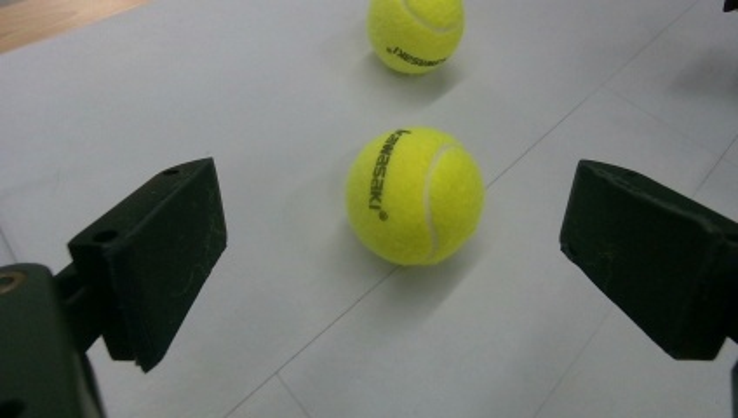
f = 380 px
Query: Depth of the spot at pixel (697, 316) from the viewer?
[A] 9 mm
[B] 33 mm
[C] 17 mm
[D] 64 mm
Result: [D]
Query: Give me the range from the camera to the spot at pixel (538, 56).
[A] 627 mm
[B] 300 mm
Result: [B]
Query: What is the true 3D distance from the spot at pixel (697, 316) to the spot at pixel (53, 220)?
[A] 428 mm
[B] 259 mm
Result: [B]
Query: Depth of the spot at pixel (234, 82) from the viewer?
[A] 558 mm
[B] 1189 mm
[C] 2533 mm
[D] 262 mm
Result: [D]
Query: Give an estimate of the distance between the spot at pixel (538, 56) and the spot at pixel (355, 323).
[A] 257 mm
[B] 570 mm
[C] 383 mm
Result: [A]
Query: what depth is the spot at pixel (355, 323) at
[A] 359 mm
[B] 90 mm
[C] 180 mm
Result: [C]
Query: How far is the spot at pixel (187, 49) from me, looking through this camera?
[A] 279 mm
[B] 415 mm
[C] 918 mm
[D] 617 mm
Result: [A]
